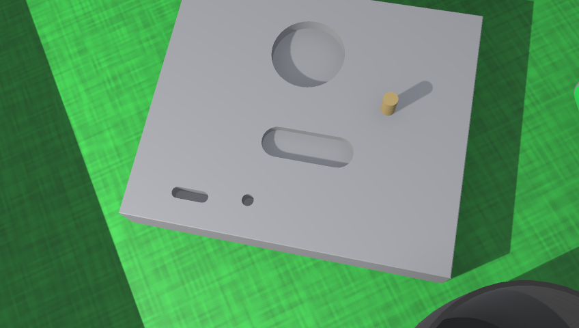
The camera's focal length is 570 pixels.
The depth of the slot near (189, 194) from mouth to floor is 1 centimeter.
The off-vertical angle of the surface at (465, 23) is 90°.
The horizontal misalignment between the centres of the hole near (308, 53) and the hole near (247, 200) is 10 centimeters.
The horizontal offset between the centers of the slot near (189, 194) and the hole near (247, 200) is 3 centimeters.
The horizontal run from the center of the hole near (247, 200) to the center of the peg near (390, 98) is 10 centimeters.
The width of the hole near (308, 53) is 4 centimeters.
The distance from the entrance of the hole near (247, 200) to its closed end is 1 centimeter.
